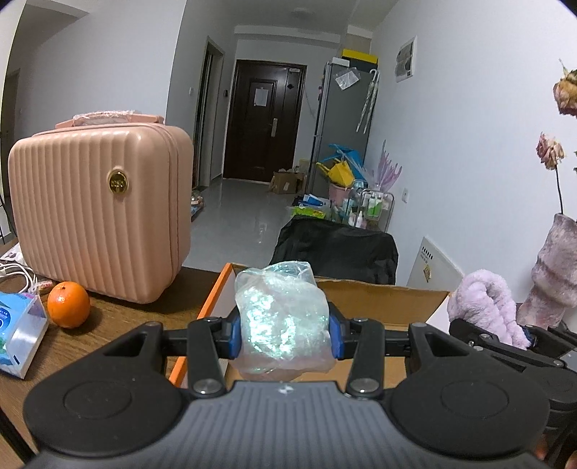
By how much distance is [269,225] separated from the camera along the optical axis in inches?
110.83

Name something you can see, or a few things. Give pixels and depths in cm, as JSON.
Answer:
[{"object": "desk", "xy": [119, 318], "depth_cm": 30.3}]

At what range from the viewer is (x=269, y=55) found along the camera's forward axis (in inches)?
144.48

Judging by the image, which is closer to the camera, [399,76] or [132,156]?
[132,156]

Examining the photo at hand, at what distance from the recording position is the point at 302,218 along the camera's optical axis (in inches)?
43.33

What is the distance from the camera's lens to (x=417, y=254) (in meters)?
1.384

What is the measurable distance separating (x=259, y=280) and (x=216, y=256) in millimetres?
2010

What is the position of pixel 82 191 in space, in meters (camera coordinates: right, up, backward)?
(-0.247, 0.060, -0.253)

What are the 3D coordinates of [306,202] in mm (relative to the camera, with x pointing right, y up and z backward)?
(203, 398, -2763)

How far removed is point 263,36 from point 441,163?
3.859m

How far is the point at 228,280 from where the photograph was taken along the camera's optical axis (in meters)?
0.323

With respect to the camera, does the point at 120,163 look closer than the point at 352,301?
Yes

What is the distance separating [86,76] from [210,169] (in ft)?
7.431

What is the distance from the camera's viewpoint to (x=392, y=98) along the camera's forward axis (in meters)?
1.956

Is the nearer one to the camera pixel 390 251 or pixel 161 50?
pixel 390 251

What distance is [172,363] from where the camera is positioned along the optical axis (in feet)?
0.850

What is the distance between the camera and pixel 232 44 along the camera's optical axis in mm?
3447

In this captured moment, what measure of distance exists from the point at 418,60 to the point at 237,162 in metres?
3.558
